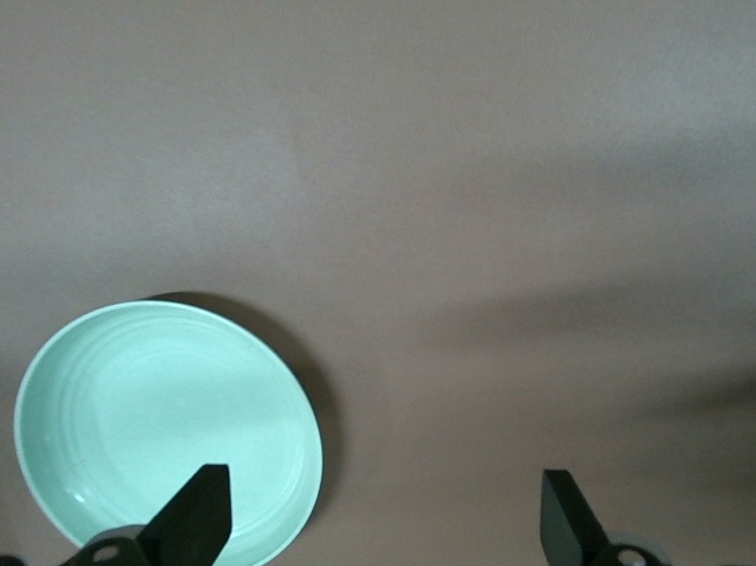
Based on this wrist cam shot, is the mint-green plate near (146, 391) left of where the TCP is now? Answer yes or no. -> yes
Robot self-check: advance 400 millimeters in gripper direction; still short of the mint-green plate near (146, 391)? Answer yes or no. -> no
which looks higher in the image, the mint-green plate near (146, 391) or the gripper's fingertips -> the mint-green plate near (146, 391)
